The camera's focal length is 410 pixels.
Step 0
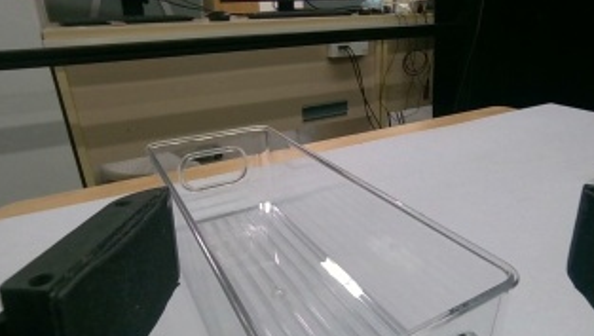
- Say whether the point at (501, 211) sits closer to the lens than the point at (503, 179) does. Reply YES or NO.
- YES.
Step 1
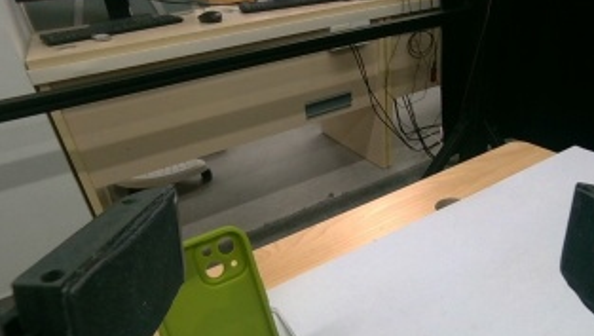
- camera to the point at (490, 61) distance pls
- 1392 millimetres.
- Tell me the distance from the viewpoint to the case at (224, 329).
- 303 millimetres.
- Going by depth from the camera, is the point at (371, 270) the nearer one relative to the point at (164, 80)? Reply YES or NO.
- YES.
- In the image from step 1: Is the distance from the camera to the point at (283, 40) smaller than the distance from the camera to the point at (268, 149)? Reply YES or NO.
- YES.
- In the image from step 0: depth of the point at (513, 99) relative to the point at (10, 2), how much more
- 309 millimetres.
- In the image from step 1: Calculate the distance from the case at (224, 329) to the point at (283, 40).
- 1279 millimetres.
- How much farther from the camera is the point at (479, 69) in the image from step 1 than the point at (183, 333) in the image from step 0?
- 1148 millimetres.
